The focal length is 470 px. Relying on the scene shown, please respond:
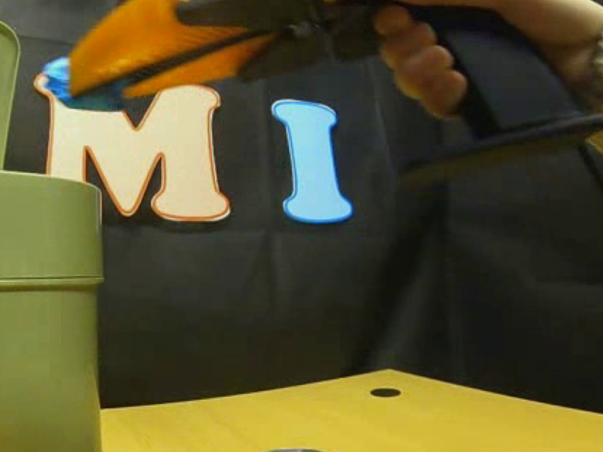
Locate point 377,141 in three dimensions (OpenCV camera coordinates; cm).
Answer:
(17.7, -22.1, 105.0)

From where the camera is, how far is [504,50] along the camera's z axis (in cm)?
16.5

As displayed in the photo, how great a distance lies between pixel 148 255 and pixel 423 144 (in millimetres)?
741

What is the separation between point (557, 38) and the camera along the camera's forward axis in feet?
0.530

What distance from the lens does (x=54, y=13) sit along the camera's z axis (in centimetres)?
66.2

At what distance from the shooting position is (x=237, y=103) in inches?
33.56

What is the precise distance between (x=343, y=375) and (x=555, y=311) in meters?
0.484

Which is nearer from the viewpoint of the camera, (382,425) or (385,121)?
(382,425)

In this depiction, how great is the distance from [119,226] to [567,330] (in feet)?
2.937

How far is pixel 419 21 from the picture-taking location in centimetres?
18.3

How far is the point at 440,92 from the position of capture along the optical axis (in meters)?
0.185

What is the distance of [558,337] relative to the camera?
848 millimetres

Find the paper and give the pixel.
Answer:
[60, 76]

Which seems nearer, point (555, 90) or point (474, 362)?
point (555, 90)

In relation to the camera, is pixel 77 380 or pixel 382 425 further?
pixel 382 425

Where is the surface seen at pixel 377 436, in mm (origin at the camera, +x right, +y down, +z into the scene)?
(109, 306, 547)

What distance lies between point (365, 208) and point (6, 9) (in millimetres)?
836

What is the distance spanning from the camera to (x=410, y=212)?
1.079 m
